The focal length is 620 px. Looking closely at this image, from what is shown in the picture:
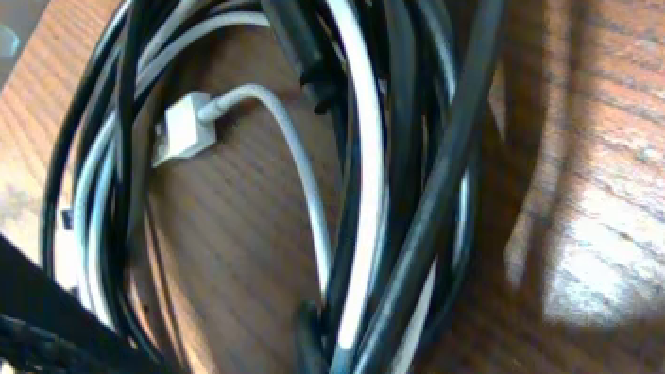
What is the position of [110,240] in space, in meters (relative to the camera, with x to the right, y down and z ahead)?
(-0.065, 0.016, 0.177)

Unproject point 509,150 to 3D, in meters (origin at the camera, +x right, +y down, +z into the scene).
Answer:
(0.029, -0.006, 0.102)

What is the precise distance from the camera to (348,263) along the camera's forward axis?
3.77 inches

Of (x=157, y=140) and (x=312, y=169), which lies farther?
(x=157, y=140)

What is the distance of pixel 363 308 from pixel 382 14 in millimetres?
51

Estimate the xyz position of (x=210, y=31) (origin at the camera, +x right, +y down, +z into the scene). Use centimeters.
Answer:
(-3.1, -4.0, 16.0)

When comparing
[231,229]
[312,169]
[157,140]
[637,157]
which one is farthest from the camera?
[157,140]

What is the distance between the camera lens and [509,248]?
0.331ft

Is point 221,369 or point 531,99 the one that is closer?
point 531,99

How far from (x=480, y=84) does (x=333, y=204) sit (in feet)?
0.161

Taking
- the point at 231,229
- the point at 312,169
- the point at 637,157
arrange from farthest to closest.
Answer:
the point at 231,229
the point at 312,169
the point at 637,157

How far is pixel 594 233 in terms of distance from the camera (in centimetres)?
9.1

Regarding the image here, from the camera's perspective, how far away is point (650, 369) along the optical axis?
0.085 m

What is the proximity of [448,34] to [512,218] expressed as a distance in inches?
1.22

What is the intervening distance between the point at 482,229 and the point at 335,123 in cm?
3.5

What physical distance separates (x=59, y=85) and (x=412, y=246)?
7.19 inches

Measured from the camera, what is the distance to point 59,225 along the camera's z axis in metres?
0.215

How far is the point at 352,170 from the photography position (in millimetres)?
99

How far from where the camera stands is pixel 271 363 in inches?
5.49

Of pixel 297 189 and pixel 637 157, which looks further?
pixel 297 189

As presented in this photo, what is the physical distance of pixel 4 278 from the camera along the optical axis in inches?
4.36

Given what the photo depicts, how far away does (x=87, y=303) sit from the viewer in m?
0.178

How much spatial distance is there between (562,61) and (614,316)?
0.039 metres
